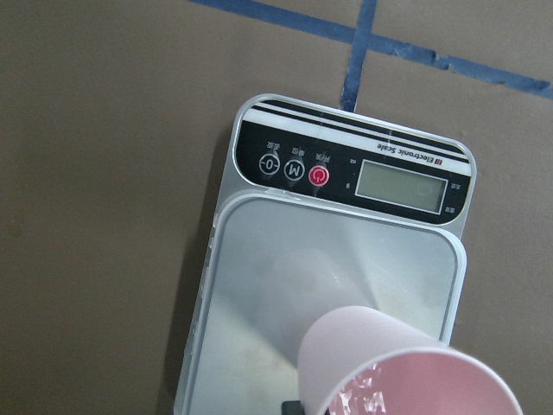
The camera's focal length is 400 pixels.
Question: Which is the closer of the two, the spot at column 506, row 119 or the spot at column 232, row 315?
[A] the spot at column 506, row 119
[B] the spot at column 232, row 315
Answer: [B] the spot at column 232, row 315

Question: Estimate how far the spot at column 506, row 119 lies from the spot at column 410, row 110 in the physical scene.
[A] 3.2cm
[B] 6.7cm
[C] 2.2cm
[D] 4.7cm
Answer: [B] 6.7cm

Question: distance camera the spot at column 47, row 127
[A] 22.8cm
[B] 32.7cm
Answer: [A] 22.8cm

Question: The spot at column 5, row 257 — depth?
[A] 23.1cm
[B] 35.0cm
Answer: [A] 23.1cm

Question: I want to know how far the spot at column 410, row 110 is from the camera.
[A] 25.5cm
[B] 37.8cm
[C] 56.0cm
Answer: [A] 25.5cm

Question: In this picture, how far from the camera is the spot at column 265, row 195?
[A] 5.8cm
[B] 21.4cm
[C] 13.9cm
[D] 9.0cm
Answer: [B] 21.4cm

